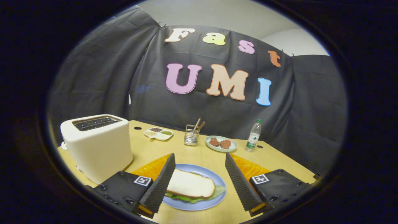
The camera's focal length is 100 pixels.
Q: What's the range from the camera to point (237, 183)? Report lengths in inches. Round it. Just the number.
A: 3
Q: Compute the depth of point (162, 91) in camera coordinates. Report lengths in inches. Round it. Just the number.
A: 32
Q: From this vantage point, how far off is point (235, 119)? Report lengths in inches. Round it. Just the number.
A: 36
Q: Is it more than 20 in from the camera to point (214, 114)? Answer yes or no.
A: yes
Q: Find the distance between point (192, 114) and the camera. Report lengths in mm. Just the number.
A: 875
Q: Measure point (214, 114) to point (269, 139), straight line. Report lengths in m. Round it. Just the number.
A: 0.73
